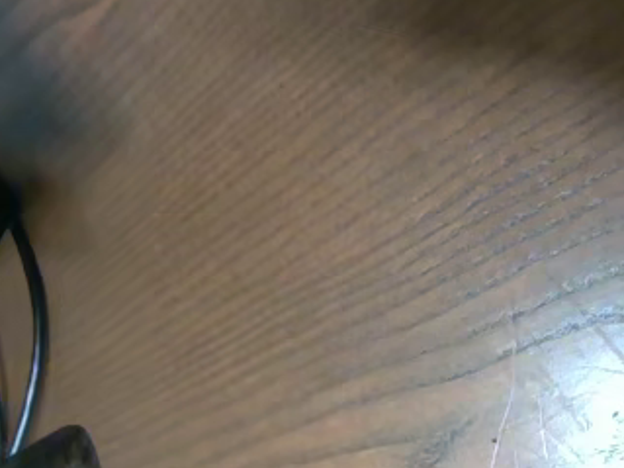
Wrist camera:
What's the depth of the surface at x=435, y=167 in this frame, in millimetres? 177 mm
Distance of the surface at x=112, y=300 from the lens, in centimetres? 25.7 cm
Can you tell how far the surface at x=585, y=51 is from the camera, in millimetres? 151 mm
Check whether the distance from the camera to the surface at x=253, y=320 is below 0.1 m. no
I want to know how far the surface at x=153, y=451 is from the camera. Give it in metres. 0.263 m
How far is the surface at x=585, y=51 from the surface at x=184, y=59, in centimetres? 12.7 cm
